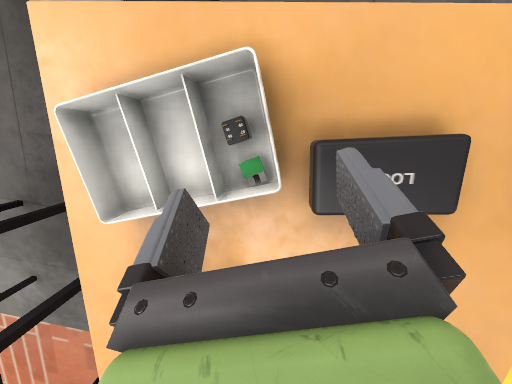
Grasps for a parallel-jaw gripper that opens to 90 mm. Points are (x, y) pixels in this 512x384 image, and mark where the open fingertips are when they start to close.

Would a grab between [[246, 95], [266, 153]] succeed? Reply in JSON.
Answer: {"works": false, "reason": "slips"}

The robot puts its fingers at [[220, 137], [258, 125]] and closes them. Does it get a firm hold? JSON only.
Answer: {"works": true}

